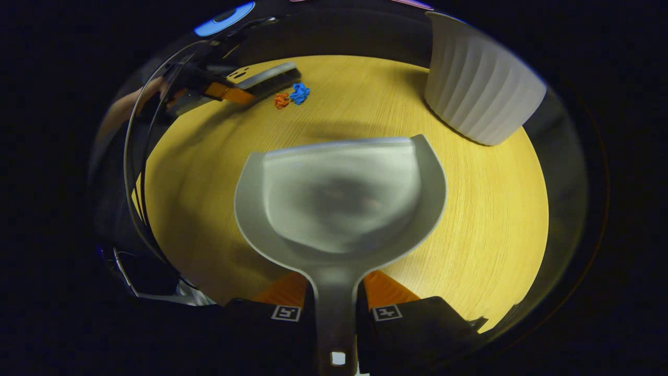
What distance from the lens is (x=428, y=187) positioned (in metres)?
0.14

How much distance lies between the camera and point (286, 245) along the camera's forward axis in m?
0.15

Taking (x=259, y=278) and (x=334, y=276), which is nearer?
(x=334, y=276)

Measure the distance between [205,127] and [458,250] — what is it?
0.55m

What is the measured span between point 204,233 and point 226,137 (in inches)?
7.94

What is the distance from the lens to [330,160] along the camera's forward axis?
7.21 inches

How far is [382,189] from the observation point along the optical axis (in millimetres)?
167

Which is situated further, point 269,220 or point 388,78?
point 388,78

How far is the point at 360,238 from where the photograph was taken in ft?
0.50

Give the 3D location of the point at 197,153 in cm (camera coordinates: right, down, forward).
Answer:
(-28.7, -9.1, 25.3)

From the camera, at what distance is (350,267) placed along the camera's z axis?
12.0 cm

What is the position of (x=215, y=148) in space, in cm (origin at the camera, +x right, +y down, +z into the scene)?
(-22.7, -9.5, 24.8)

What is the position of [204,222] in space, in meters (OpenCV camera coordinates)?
(-0.199, 0.053, 0.194)

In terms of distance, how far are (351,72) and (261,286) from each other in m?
0.49

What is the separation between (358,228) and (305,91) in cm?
27.2

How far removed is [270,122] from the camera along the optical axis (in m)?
0.25

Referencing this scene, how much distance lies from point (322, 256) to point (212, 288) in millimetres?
191

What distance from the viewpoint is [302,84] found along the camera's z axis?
0.769ft

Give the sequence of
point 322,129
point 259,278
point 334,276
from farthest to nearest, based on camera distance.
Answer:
point 322,129, point 259,278, point 334,276

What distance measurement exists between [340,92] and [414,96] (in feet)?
0.47

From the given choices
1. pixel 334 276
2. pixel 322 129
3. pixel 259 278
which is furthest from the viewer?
pixel 322 129

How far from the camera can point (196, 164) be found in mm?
240

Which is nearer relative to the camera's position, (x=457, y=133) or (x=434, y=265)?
(x=434, y=265)
